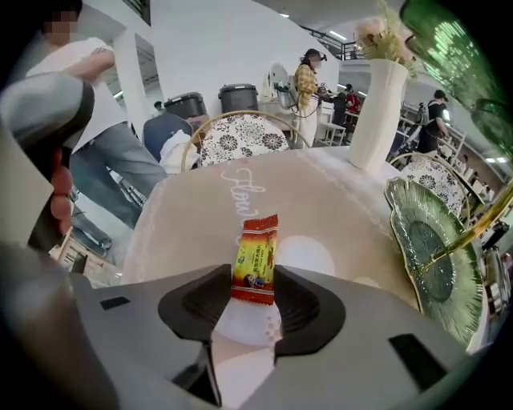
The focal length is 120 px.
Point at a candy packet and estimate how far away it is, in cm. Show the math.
Location: (256, 260)
Edge pixels: (236, 258), (275, 260)
Apparent size = sqrt((275 - 236)^2 + (260 - 258)^2) = 39 px
Physical size ≈ 3.6 cm
Depth = focal length * physical size / apparent size = 120 * 3.6 / 39 = 11.1 cm
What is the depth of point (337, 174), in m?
0.203
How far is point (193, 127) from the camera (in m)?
1.338
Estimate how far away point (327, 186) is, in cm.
17.9
